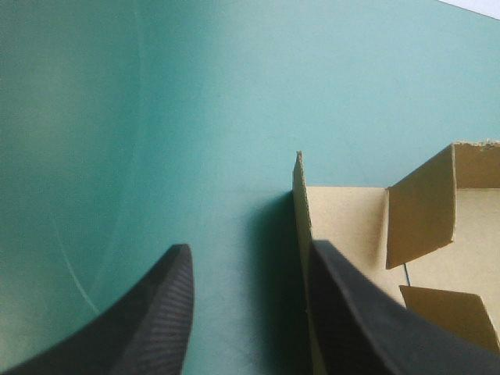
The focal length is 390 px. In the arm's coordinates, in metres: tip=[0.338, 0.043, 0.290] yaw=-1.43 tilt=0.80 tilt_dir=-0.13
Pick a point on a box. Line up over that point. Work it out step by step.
Box: pixel (352, 227)
Going straight down, the gripper lands at: (179, 311)
Offset right in the picture ≈ 0.162 m
Offset up in the picture ≈ 0.074 m
Picture right, in the arm's axes = (cos(yaw), sin(yaw)) = (cos(-1.43), sin(-1.43)) = (0.140, -0.990)
Picture up, in the arm's axes = (-sin(yaw), cos(yaw)) = (0.990, 0.140)
Move = offset right × picture right + offset up × picture up = 0.162 × (0.140, -0.990) + 0.074 × (0.990, 0.140) = (0.096, -0.150) m
Goal = tip + move = (0.338, 0.043) + (0.096, -0.150) = (0.434, -0.107) m
Length of the move = √(0.096² + (-0.150)²) = 0.178 m
Lined up before the move (within 0.02 m)? 0.178 ≥ 0.02, so no
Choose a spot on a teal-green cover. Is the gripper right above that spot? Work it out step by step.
Teal-green cover: pixel (156, 117)
Going straight down, the gripper lands at: (179, 311)
Offset right in the picture ≈ -0.031 m
Offset up in the picture ≈ 0.179 m
Picture right, in the arm's axes = (cos(yaw), sin(yaw)) = (cos(-1.43), sin(-1.43)) = (0.140, -0.990)
Picture up, in the arm's axes = (-sin(yaw), cos(yaw)) = (0.990, 0.140)
Move = offset right × picture right + offset up × picture up = -0.031 × (0.140, -0.990) + 0.179 × (0.990, 0.140) = (0.173, 0.056) m
Goal = tip + move = (0.338, 0.043) + (0.173, 0.056) = (0.511, 0.099) m
Length of the move = √(0.173² + 0.056²) = 0.182 m
Lined up (within 0.02 m)? 0.182 ≥ 0.02, so no
